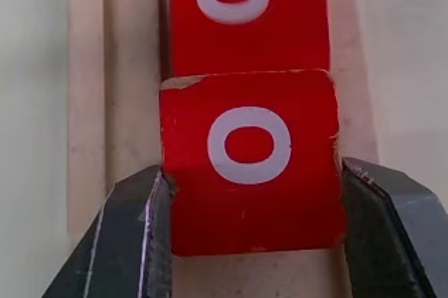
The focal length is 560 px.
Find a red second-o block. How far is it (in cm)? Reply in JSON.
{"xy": [248, 138], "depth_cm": 9.6}
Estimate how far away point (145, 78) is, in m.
0.109
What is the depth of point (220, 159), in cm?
9.5
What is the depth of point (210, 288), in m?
0.101
